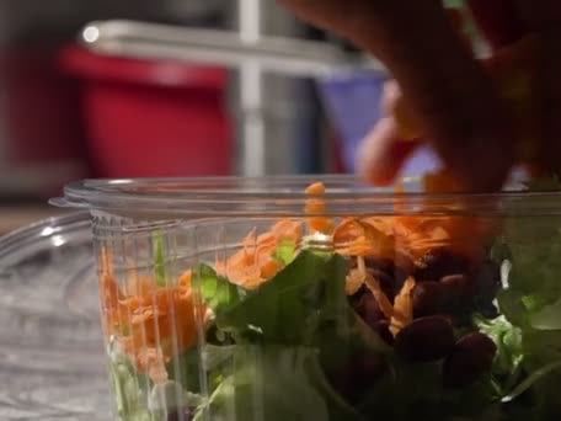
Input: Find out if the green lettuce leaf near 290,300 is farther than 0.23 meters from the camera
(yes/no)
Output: yes
